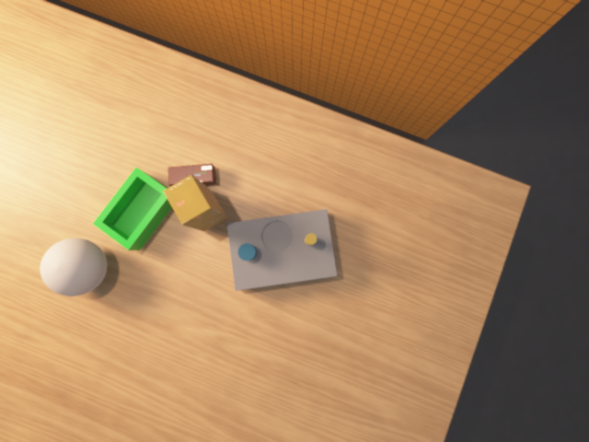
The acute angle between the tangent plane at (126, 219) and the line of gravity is 90°.
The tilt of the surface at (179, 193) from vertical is 90°.
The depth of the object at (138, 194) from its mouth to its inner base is 1 in.
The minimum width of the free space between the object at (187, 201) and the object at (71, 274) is 4 in.
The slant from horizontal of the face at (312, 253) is 0°.
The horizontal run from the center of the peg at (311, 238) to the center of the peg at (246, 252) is 3 in.
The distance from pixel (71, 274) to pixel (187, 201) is 6 in.
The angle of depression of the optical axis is 84°.
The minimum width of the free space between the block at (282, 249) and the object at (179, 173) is 2 in.
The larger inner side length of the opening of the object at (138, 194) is 3 in.
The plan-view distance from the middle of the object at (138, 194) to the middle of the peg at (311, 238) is 8 in.
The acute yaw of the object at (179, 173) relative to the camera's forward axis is 86°.
